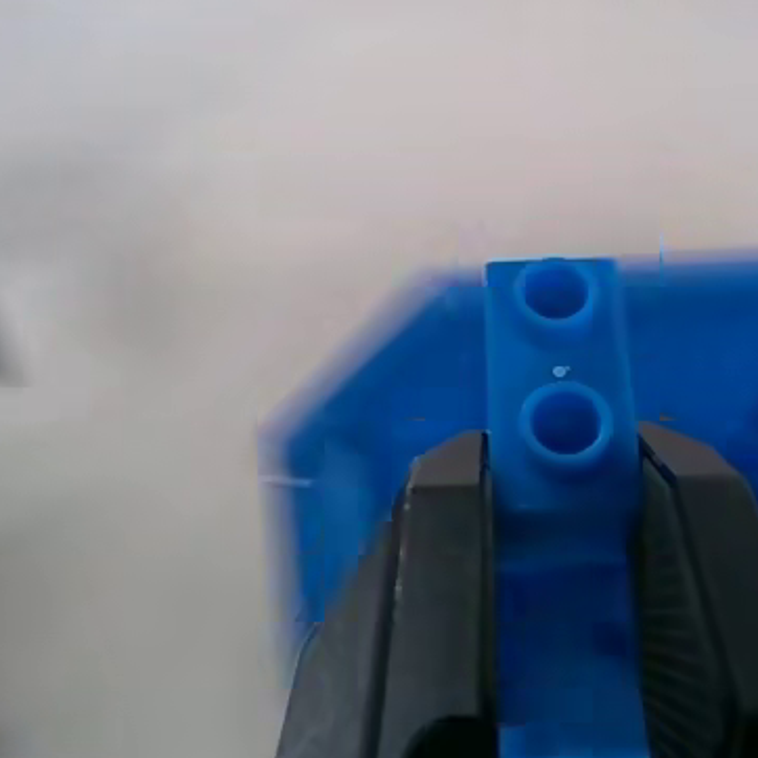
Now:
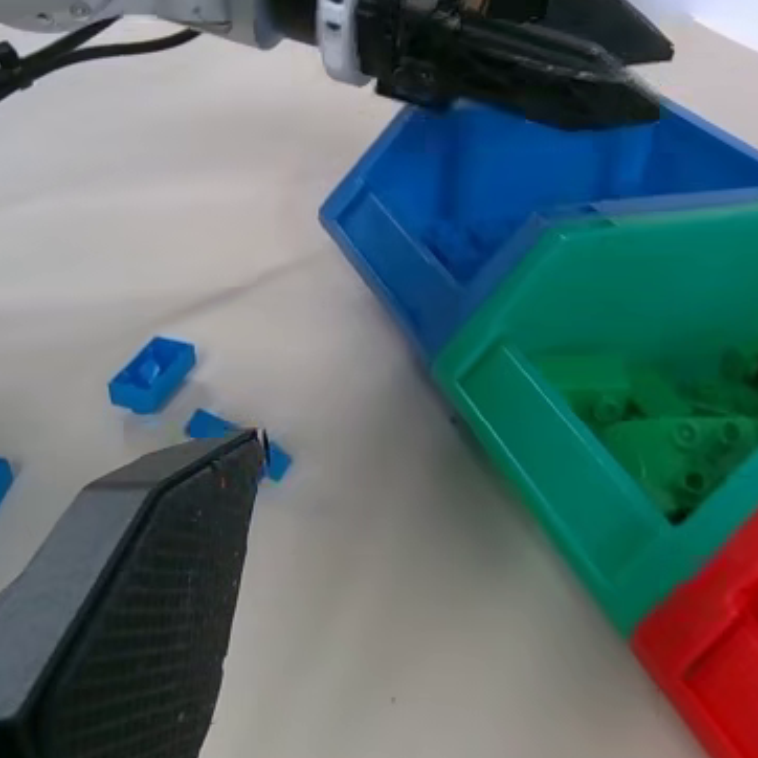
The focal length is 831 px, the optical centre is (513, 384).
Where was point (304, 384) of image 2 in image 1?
out of view
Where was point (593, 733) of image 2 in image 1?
out of view
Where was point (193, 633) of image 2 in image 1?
on the gripper
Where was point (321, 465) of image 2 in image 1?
out of view
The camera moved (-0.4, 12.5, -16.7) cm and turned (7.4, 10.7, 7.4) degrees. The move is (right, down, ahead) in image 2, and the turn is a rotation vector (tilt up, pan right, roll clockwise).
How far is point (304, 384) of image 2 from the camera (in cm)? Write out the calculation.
Same point in image 1: out of view, so can't triangulate
Depth by eye ≈ 30.9 cm
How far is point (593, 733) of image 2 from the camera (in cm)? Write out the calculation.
Same point in image 1: out of view, so can't triangulate
Depth by eye ≈ 21.0 cm
